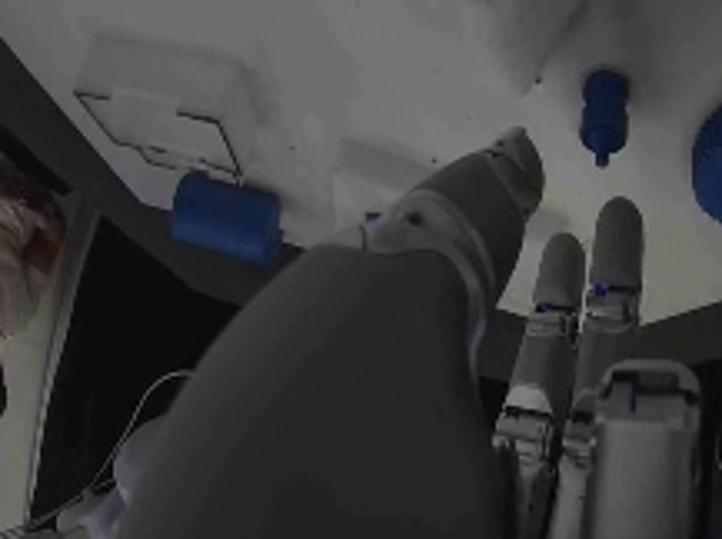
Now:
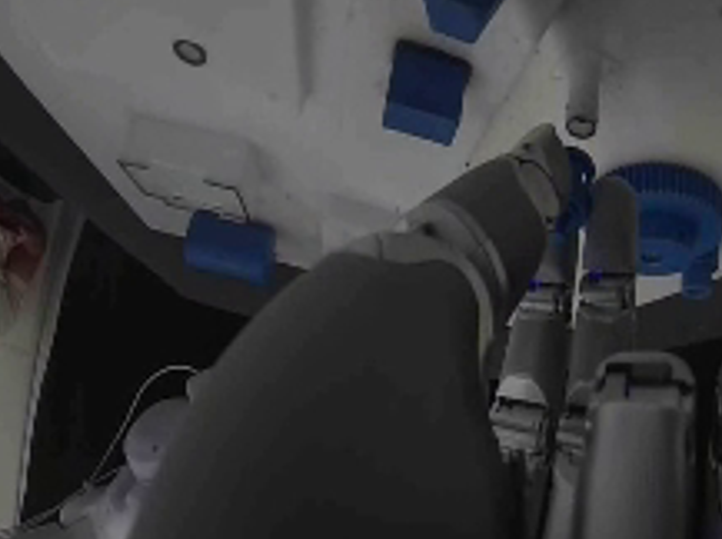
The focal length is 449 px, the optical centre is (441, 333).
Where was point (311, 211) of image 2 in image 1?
[321, 168]
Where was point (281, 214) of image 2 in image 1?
[284, 175]
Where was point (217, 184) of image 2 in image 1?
[194, 116]
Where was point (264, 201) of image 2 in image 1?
[261, 154]
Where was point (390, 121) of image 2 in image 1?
out of view
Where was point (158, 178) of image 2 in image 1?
[123, 113]
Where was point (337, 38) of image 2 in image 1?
out of view
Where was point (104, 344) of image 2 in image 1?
[119, 341]
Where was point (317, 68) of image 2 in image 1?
out of view
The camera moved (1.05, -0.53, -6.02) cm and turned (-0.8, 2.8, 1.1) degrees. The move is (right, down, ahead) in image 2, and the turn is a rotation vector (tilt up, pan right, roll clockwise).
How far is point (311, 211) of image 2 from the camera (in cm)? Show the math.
Match in image 1: (321, 168)
Lens distortion: too large to triangulate
Depth: about 25.6 cm
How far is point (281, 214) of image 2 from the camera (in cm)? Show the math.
Match in image 1: (284, 175)
Lens distortion: too large to triangulate
Depth: about 27.0 cm
